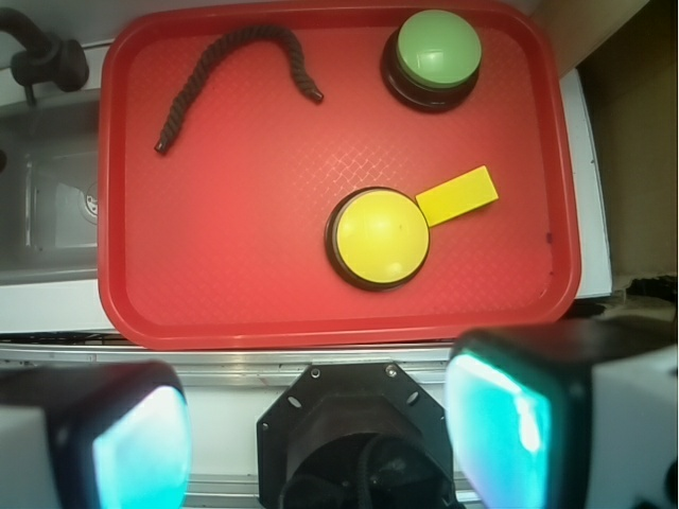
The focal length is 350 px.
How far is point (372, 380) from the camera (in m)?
0.285
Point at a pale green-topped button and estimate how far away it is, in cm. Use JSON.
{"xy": [435, 55], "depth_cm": 28.4}
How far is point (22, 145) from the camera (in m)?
0.326
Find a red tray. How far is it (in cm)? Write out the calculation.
Pixel: (266, 266)
Opposite edges: (99, 183), (569, 161)
Apparent size = √((569 − 99)² + (183 − 161)²) = 471 px
True size ≈ 42.0 cm
Distance from the camera = focal length × true size ÷ apparent size = 350 × 42.0 ÷ 471 = 31.2 cm
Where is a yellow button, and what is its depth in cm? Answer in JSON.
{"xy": [381, 237], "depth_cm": 28.4}
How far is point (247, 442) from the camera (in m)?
0.303
